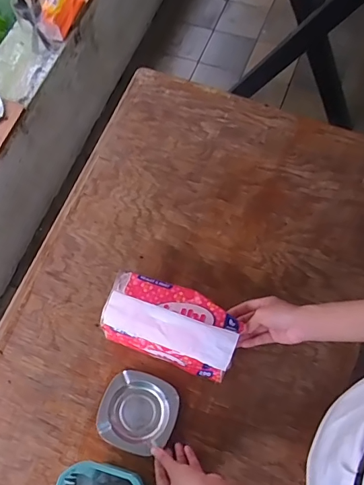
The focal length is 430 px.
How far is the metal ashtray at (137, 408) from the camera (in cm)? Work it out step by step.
Edge pixels: (152, 375), (123, 451)
True span ≈ 12.3 cm
Span in pixels = sqrt((152 - 123)^2 + (451 - 375)^2) = 81 px
Distance = focal length * true span / span in pixels = 430 * 12.3 / 81 = 65.3 cm
